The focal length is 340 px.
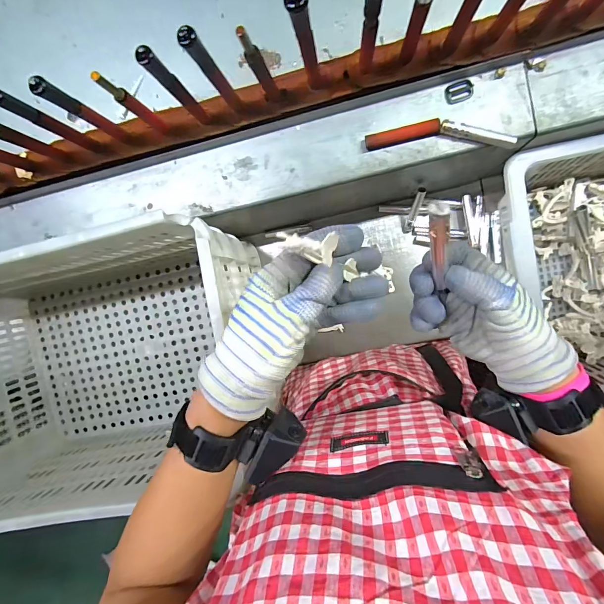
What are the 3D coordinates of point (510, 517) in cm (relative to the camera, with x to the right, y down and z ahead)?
(13.2, 13.6, 21.8)

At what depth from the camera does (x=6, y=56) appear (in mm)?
497

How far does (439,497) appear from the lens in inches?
9.40

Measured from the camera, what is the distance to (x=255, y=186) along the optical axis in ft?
1.565

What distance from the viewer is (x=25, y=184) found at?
0.492 meters

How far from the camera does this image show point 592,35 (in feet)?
1.317

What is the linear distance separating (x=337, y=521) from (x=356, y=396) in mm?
177

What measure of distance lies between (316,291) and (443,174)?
47.5cm

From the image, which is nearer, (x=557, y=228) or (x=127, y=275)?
(x=557, y=228)

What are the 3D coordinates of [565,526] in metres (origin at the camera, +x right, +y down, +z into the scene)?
(0.167, 0.142, 0.218)

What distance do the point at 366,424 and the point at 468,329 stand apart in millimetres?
135

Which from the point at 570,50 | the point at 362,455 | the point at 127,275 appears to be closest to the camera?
the point at 362,455

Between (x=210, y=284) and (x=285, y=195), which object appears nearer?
(x=210, y=284)

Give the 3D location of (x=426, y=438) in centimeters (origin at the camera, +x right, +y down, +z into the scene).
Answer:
(10.7, 11.7, 29.5)

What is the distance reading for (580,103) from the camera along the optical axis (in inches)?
16.42

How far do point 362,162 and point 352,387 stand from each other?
293mm

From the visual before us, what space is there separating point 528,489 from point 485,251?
44.8 centimetres

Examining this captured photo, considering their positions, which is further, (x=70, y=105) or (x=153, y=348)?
(x=153, y=348)

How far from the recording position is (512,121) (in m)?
0.428

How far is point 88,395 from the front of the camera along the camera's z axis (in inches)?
28.08

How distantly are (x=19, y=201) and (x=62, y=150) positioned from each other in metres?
0.121

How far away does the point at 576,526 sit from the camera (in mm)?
215

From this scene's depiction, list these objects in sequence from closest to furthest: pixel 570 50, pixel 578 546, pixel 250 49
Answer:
pixel 578 546
pixel 250 49
pixel 570 50
